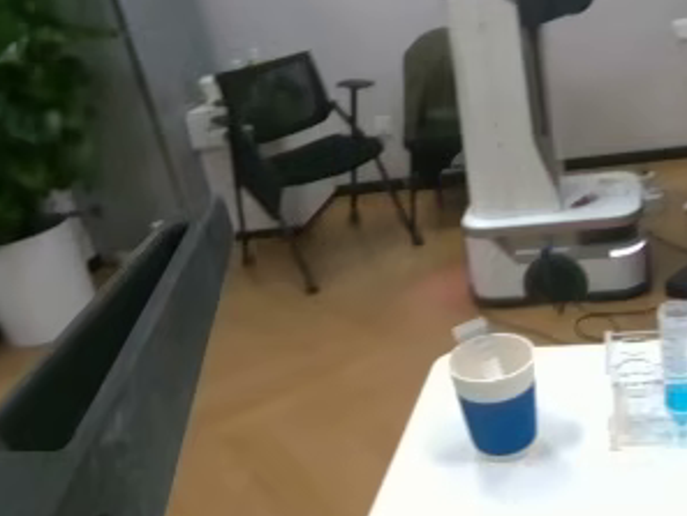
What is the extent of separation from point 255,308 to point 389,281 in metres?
0.50

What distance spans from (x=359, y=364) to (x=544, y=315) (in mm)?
587

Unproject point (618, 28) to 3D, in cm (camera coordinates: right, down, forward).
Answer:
(124.4, -103.9, 322.1)

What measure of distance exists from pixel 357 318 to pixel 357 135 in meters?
0.88

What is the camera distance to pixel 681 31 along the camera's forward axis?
230.5 cm

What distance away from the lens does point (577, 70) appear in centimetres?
336.4

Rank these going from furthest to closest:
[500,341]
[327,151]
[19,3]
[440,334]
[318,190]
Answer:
1. [318,190]
2. [327,151]
3. [19,3]
4. [440,334]
5. [500,341]

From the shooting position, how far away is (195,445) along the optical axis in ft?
6.96

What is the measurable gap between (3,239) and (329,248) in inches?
47.26

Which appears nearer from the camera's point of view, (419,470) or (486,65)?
(419,470)

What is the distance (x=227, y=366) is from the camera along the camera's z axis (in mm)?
2485

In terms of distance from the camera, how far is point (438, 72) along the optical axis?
10.044ft

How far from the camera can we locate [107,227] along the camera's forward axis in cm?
354.3

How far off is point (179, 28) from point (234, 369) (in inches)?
71.96

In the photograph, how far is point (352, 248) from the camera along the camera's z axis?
3147 mm

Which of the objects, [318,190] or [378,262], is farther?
[318,190]

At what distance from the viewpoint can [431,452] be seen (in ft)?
2.25

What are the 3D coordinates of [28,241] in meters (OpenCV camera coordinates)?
(-1.100, -0.058, 2.869)

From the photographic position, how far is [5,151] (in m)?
2.69

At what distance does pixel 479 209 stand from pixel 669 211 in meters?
0.93

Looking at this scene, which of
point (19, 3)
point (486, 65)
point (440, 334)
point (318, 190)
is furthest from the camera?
point (318, 190)

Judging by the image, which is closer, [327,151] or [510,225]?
[510,225]

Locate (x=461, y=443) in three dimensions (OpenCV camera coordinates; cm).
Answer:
(11.0, 17.1, 68.4)
